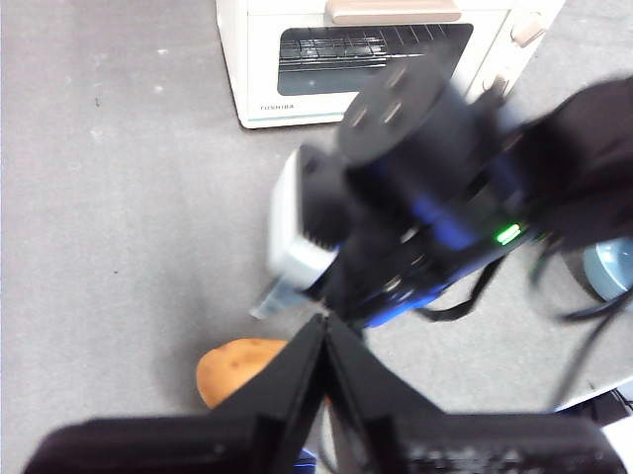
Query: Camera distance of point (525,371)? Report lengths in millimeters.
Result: Approximately 460 mm
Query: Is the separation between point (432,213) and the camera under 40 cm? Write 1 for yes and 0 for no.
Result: 1
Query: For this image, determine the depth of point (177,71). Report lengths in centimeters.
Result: Approximately 60.5 cm
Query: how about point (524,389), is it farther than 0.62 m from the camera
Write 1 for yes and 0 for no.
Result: 0
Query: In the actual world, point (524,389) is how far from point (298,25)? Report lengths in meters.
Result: Approximately 0.424 m
